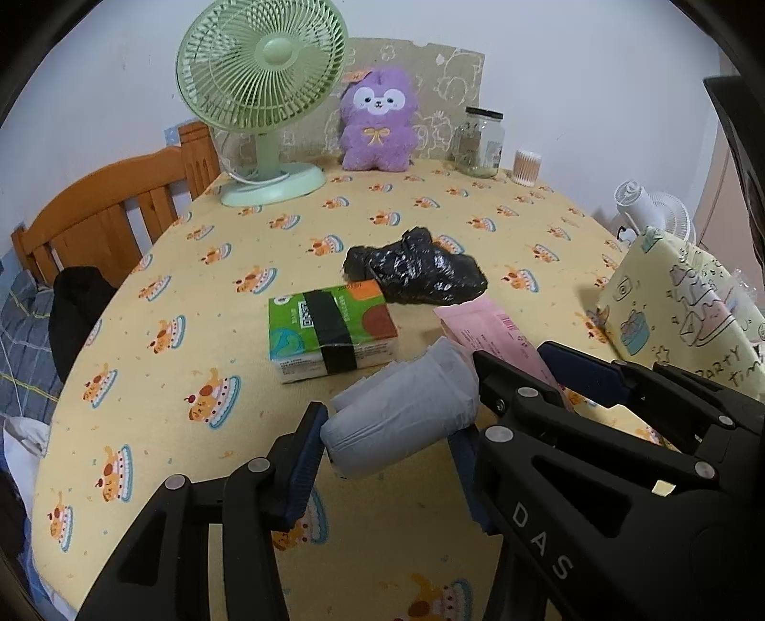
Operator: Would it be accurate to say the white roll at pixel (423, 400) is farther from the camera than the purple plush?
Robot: No
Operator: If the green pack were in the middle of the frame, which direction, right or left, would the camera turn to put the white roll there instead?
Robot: Right
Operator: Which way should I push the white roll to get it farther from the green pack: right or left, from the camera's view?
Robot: Right
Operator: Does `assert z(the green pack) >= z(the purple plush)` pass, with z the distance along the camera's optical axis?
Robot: No
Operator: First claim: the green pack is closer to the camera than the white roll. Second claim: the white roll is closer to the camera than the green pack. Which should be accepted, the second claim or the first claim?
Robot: The second claim
